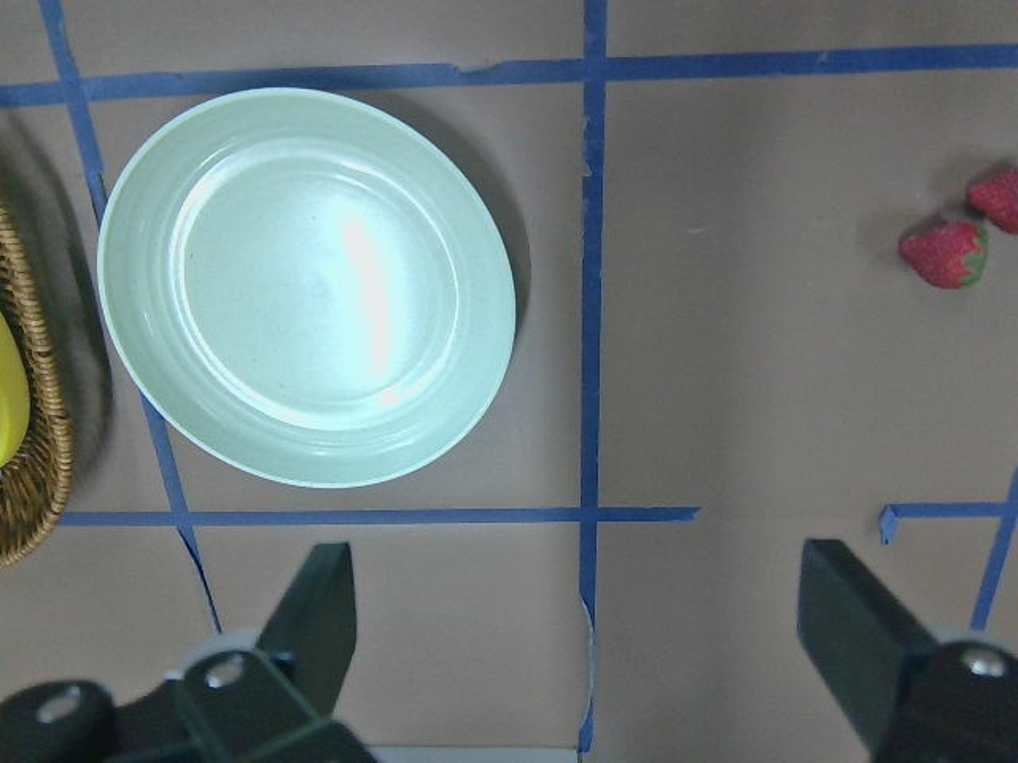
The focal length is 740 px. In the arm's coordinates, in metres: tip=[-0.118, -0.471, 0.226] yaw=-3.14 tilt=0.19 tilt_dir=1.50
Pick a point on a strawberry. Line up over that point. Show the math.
Strawberry: pixel (945, 253)
Where the gripper would land: (559, 278)
Offset right in the picture ≈ 0.172 m
Offset up in the picture ≈ 0.016 m
Picture right, in the arm's axes = (cos(yaw), sin(yaw)) = (cos(-3.14), sin(-3.14)) = (-1.000, -0.002)
Picture up, in the arm's axes = (-sin(yaw), cos(yaw)) = (0.002, -1.000)
Move = offset right · picture right + offset up · picture up = 0.172 · (-1.000, -0.002) + 0.016 · (0.002, -1.000) = (-0.172, -0.016) m
Target = tip + move = (-0.118, -0.471) + (-0.172, -0.016) = (-0.290, -0.487) m
Distance to move = √((-0.172)² + (-0.016)²) = 0.173 m
Lined up before the move (within 0.02 m)? 0.173 ≥ 0.02, so no
